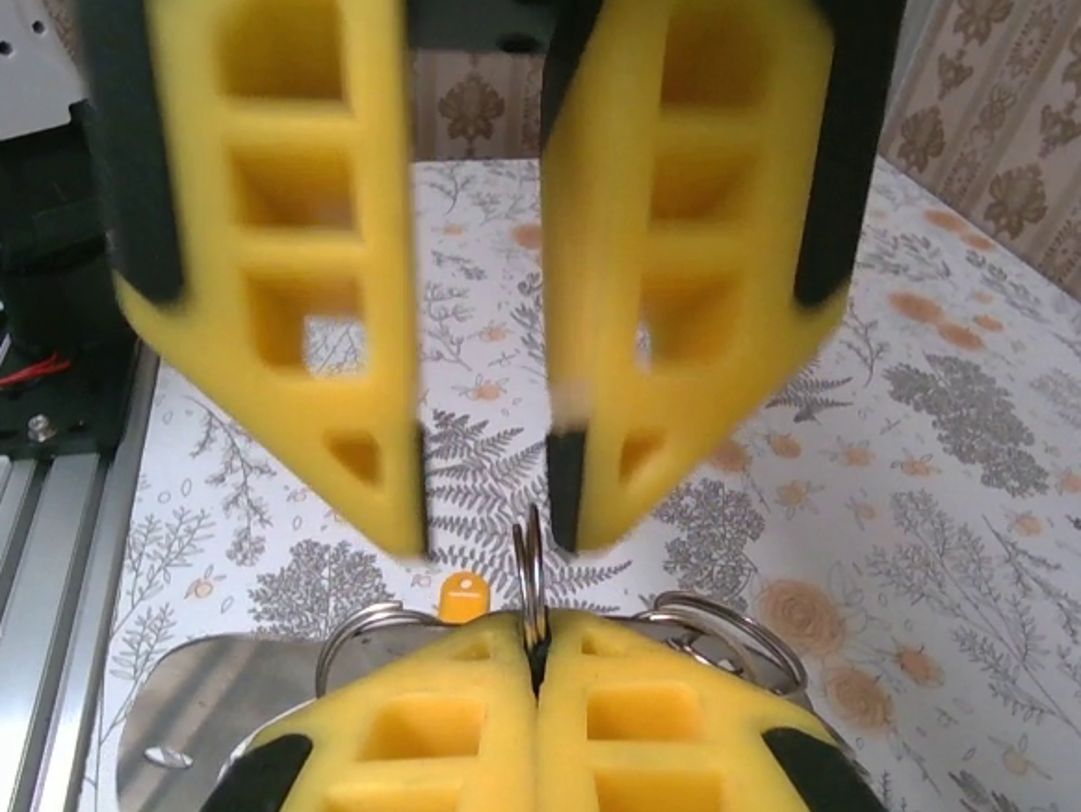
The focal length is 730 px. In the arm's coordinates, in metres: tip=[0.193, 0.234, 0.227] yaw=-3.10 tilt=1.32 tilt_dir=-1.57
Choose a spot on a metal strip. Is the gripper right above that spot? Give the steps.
Metal strip: at (60, 786)
Going straight down, the gripper lands at: (534, 649)
Gap right in the image ≈ -0.149 m
Gap up in the image ≈ 0.060 m (measured in the arm's xy plane; from this camera angle, the point appears below the landing spot)
Image right, in the arm's axes = (cos(yaw), sin(yaw)) = (cos(-3.10), sin(-3.10)) = (-0.999, -0.042)
Image up, in the arm's axes = (-sin(yaw), cos(yaw)) = (0.042, -0.999)
Move = gap right × image right + gap up × image up = -0.149 × (-0.999, -0.042) + 0.060 × (0.042, -0.999) = (0.151, -0.054) m
Goal = tip + move = (0.193, 0.234) + (0.151, -0.054) = (0.344, 0.180) m
Length of the move = √(0.151² + (-0.054)²) = 0.160 m
Lined up (within 0.02 m)? 0.160 ≥ 0.02, so no
